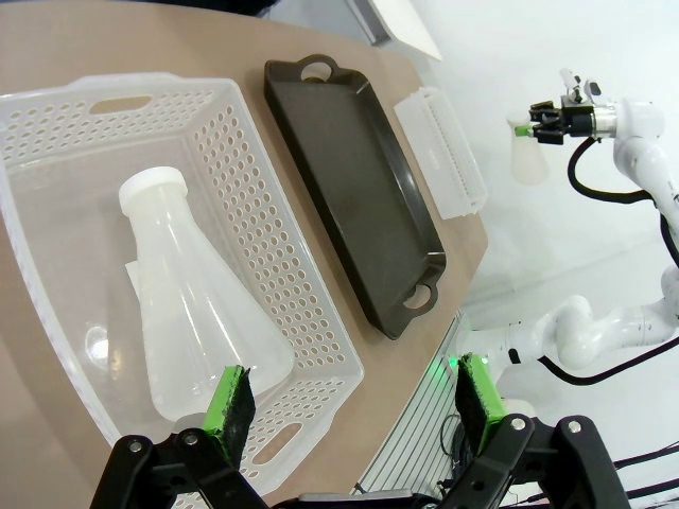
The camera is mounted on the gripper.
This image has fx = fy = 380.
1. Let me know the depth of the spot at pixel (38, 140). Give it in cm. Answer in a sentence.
The spot at pixel (38, 140) sits 19.2 centimetres from the camera.
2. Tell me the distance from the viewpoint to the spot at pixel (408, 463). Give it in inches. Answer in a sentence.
In camera coordinates, the spot at pixel (408, 463) has a depth of 28.9 inches.
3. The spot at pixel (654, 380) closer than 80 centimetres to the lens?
Nope
